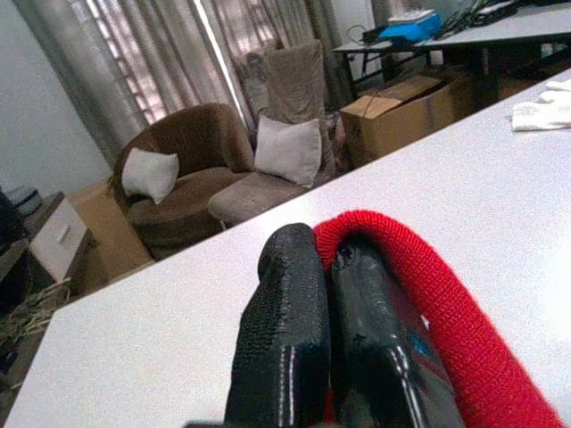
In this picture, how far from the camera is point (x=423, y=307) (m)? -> 0.080 meters
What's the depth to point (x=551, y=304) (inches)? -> 12.6 inches
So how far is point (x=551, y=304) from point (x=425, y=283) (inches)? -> 12.5 inches
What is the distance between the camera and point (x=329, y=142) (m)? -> 1.363 meters
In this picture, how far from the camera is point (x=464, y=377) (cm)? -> 7.4 centimeters
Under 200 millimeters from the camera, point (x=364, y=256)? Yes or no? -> yes
